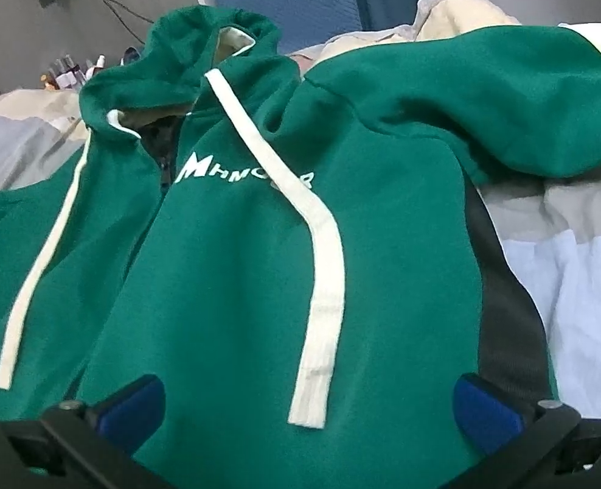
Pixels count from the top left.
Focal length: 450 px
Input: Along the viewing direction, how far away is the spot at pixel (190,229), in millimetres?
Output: The depth is 264 mm.
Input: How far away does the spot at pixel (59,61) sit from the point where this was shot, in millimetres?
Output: Around 1180 mm.
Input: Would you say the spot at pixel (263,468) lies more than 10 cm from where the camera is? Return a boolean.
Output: True
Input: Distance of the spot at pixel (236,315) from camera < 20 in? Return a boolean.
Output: True
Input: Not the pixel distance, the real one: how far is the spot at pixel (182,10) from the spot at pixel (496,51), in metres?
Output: Around 0.466 m, point to point.
